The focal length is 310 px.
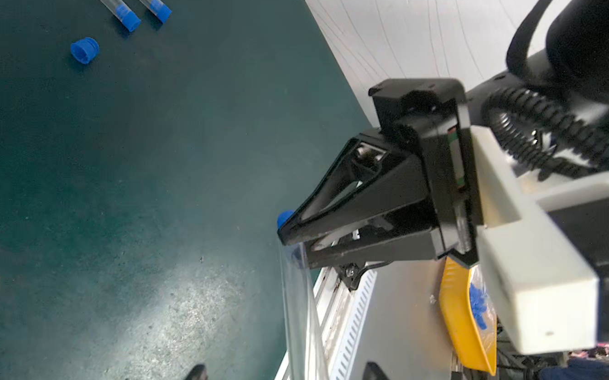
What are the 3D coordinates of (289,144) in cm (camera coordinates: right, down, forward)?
(-2.5, -6.4, 47.5)

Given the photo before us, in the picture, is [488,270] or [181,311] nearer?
[488,270]

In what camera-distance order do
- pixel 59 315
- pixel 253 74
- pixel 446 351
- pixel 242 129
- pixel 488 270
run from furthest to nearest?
pixel 446 351 → pixel 253 74 → pixel 242 129 → pixel 59 315 → pixel 488 270

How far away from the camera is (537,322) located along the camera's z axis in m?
0.095

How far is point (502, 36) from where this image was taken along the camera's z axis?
0.596m

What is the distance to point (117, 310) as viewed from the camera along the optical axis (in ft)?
0.797

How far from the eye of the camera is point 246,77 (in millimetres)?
439

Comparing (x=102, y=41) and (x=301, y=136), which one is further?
(x=301, y=136)

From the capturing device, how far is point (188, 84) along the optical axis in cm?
35.7

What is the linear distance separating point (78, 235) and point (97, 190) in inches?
1.56

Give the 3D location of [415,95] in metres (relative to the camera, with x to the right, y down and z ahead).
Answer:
(0.057, -0.045, 0.167)

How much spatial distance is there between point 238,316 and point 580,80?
0.324 m

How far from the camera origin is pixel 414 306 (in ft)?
2.194

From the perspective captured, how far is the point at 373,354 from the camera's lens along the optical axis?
1.674ft

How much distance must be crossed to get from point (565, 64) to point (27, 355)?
14.19 inches

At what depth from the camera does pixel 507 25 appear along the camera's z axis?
584 mm

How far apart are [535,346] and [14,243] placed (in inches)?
11.81

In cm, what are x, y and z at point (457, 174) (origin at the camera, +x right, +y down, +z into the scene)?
(7.5, -0.7, 15.8)

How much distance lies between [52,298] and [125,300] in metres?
0.052

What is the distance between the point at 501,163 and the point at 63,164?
0.299 meters

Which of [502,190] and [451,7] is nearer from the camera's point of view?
[502,190]

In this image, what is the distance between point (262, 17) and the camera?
50.2 cm

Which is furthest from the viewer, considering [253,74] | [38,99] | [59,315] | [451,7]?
[451,7]
